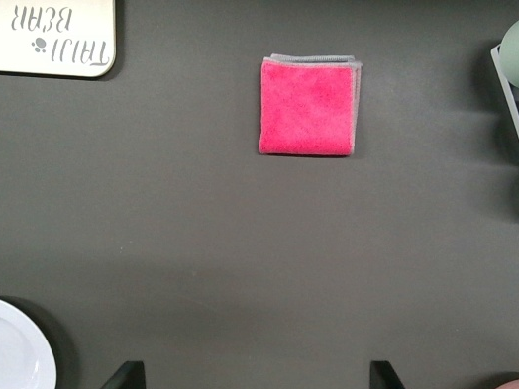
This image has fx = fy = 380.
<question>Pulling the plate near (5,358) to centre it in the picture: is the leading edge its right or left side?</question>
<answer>right</answer>
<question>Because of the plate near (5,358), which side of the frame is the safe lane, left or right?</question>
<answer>right</answer>
